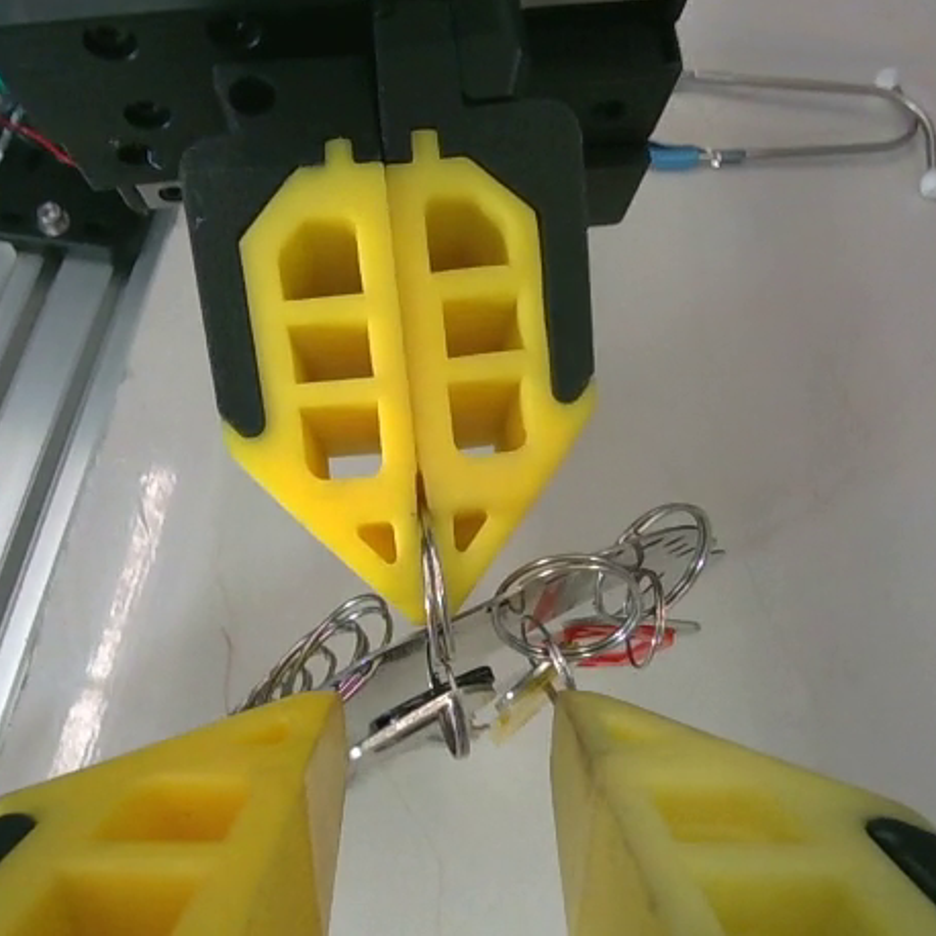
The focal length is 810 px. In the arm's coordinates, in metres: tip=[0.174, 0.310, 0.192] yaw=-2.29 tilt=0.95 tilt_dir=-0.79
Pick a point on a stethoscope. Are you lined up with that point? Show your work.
Stethoscope: pixel (669, 158)
Going straight down, the gripper lands at: (389, 815)
Gap right in the image: about 0.124 m
Gap up in the image: about 0.292 m
Image right, in the arm's axes = (cos(yaw), sin(yaw)) = (cos(-2.29), sin(-2.29)) = (-0.659, -0.752)
Image up, in the arm's axes = (-sin(yaw), cos(yaw)) = (0.752, -0.659)
Move = gap right * image right + gap up * image up = 0.124 * (-0.659, -0.752) + 0.292 * (0.752, -0.659) = (0.138, -0.286) m
Target = tip + move = (0.174, 0.310) + (0.138, -0.286) = (0.312, 0.024) m
Distance to move = sqrt(0.138^2 + (-0.286)^2) = 0.318 m
Lined up (within 0.02 m)? 0.318 >= 0.02, so no
